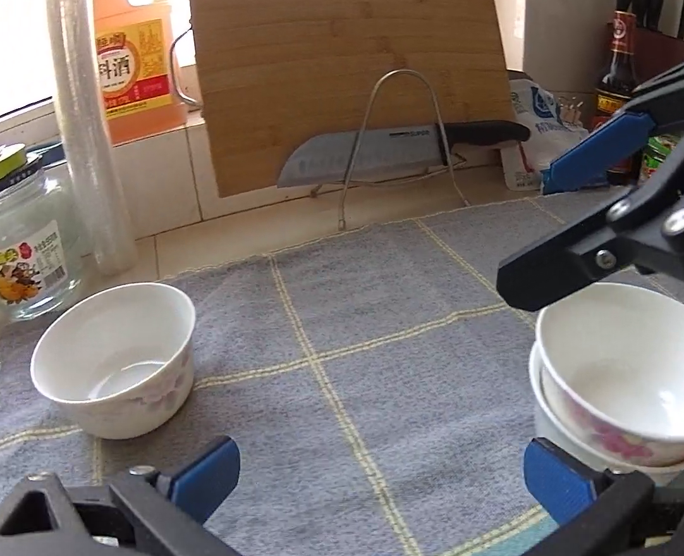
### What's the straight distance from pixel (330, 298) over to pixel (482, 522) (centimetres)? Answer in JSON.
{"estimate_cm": 20.9}

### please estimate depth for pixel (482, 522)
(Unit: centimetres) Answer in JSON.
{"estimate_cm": 19.4}

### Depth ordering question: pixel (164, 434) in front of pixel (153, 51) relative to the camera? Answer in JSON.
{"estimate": true}

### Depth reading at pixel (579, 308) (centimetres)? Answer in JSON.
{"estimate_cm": 22.6}

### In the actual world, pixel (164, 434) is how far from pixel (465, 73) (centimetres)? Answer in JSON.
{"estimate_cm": 46.7}

